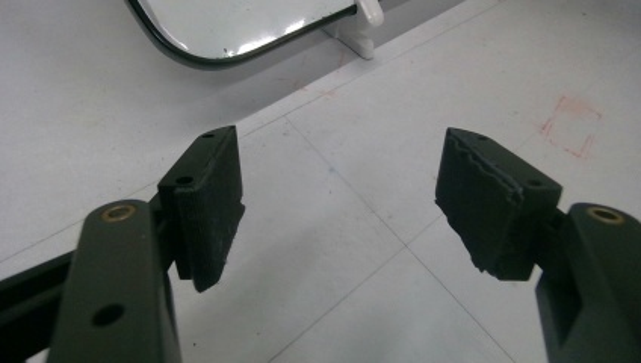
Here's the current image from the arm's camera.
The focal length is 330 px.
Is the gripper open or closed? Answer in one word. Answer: Open
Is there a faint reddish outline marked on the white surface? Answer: Yes, on the right side.
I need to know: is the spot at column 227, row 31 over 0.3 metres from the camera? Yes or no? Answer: No.
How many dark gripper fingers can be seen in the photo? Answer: There are two dark gripper fingers.
